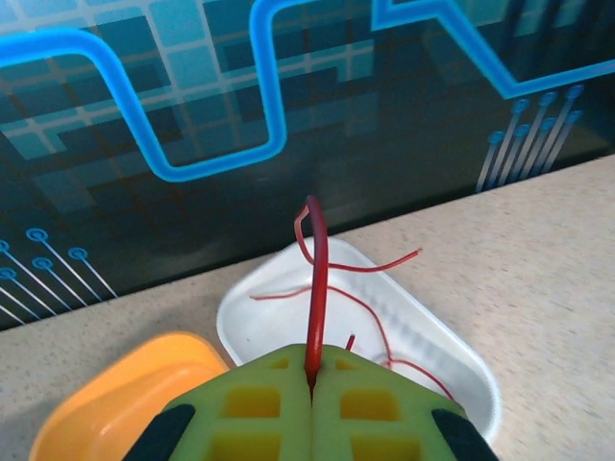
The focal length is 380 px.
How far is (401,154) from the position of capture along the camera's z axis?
430 millimetres

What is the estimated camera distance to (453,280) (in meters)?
0.434

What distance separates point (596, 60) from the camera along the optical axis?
411mm

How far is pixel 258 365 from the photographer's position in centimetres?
7.9

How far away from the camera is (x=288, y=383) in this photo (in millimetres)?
71

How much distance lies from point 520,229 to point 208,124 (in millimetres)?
396

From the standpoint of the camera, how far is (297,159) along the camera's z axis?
0.392 m

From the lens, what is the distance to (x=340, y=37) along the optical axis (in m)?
0.311

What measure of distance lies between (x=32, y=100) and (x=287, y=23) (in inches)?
7.93

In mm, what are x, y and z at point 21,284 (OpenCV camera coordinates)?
(-310, 60, 402)

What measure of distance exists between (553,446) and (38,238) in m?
0.515

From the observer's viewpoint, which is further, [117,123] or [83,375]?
[83,375]

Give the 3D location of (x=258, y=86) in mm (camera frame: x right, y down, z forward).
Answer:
(-43, -123, 321)

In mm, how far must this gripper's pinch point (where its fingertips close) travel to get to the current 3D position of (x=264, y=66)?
279

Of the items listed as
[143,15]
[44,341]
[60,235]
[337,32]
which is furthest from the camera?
[44,341]

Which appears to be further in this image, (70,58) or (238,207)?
(238,207)

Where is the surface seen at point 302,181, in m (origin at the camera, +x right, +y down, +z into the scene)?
(-0.006, -0.054, 0.416)

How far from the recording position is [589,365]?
364 mm

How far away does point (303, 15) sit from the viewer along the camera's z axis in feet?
0.952

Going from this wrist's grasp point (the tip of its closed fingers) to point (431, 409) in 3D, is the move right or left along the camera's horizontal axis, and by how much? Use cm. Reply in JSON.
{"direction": "right", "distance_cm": 2.0}

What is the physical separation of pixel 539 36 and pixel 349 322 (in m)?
0.349

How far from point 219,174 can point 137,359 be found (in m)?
0.192

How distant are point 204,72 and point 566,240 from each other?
45.4 cm

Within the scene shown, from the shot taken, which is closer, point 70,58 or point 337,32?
point 70,58

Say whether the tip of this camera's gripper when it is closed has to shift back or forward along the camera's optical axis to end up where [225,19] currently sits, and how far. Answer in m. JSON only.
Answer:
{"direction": "forward", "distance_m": 0.183}

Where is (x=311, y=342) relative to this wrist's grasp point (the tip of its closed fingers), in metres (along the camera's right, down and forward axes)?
(0.000, -0.010, -0.014)

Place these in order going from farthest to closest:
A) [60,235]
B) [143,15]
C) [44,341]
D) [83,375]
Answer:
[44,341]
[83,375]
[60,235]
[143,15]
